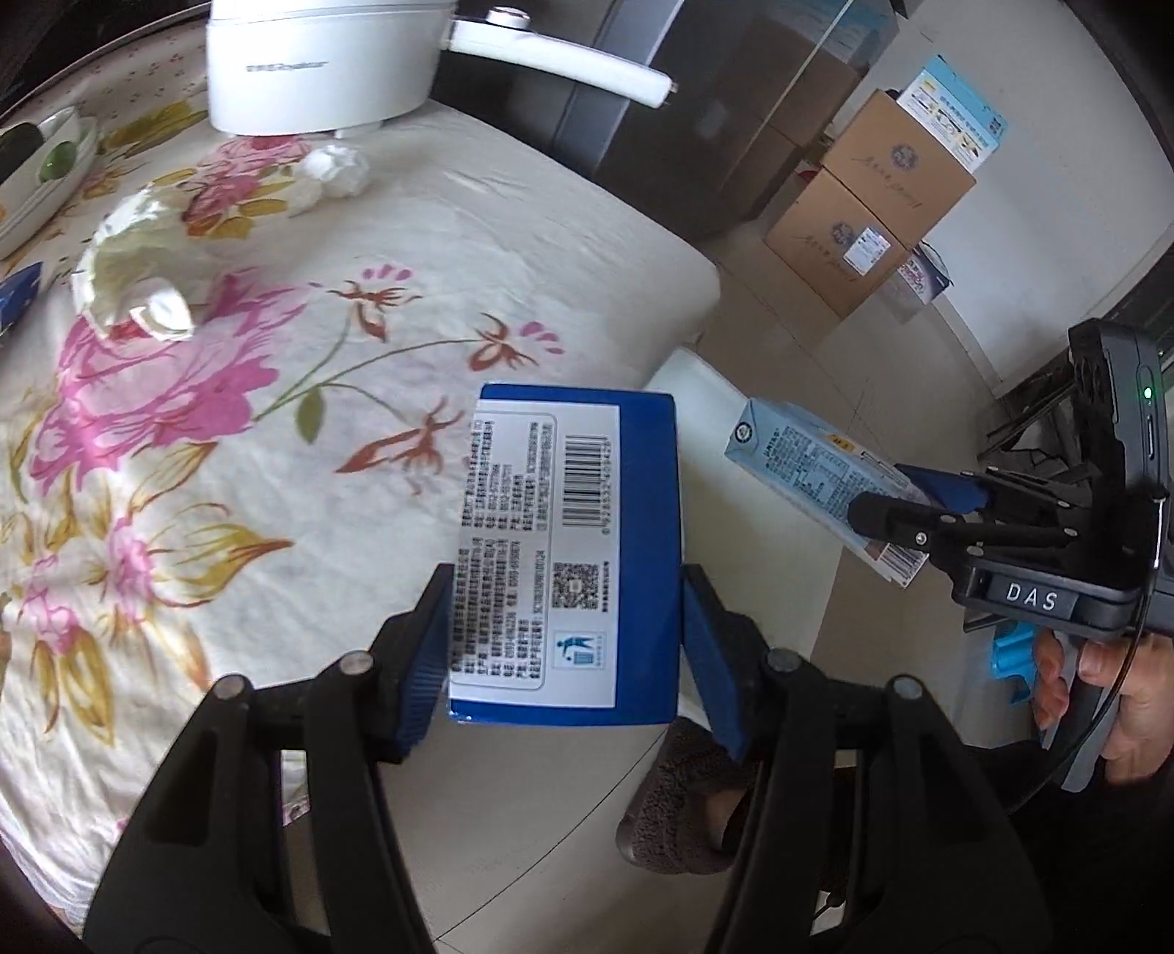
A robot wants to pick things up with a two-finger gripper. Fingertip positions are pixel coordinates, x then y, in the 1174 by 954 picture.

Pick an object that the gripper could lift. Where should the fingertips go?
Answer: [[284, 203], [377, 177]]

